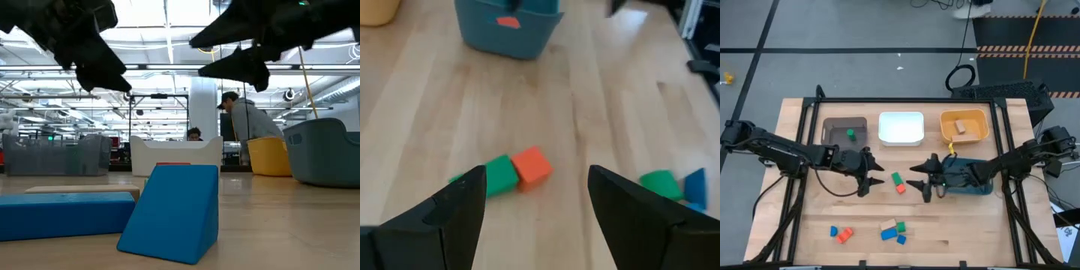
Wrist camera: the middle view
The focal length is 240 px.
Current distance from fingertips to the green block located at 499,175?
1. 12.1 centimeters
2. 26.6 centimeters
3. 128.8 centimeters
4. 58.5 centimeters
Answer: 1.
